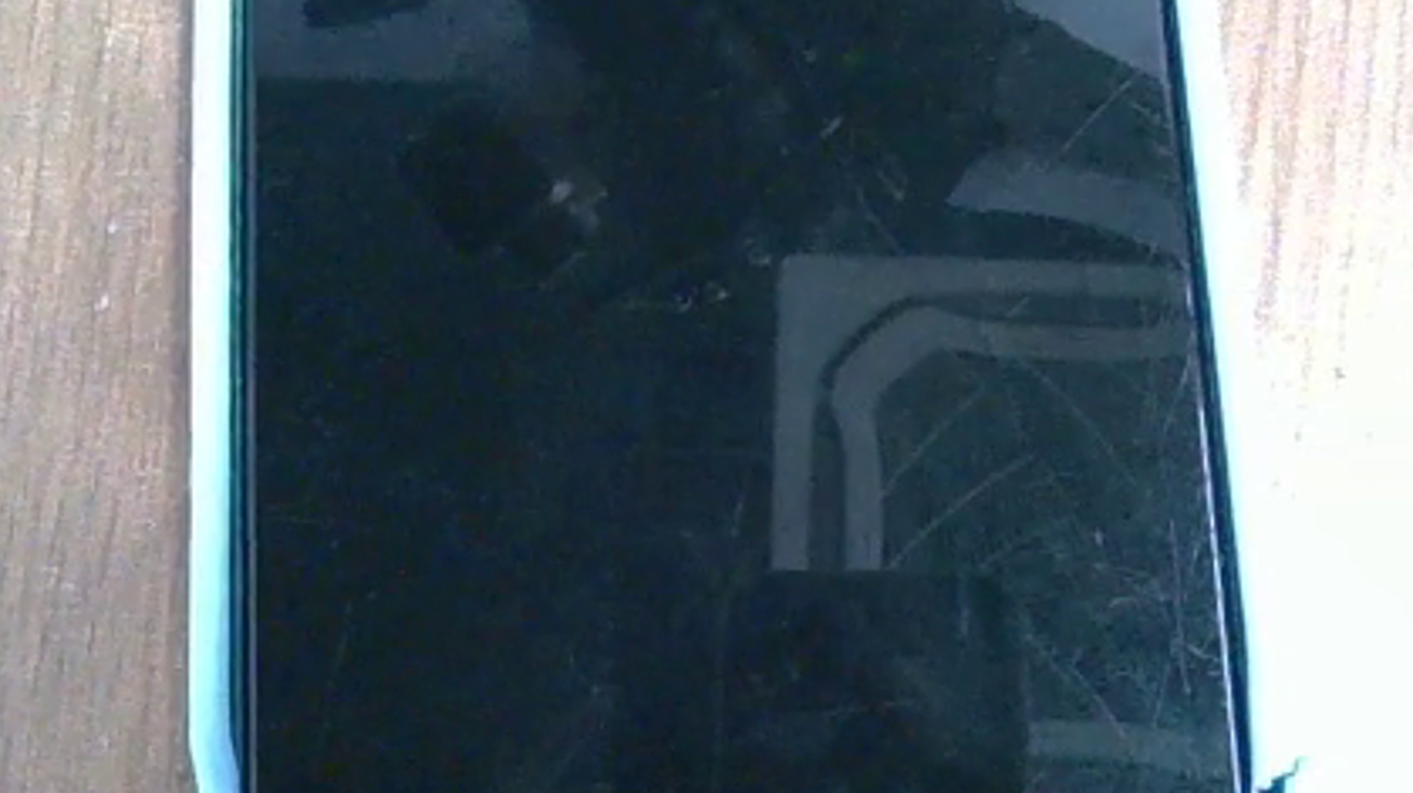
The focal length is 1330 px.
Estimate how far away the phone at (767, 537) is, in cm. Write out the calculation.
True span ≈ 7.4 cm
Endpoints: (197, 550), (1232, 528)
Span in the image = √((1232 − 197)² + (550 − 528)²) = 1035 px
Distance from the camera = focal length × true span / span in the image = 1330 × 7.4 / 1035 = 9.5 cm
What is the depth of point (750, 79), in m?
0.098
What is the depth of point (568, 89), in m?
0.098
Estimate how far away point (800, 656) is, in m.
0.092
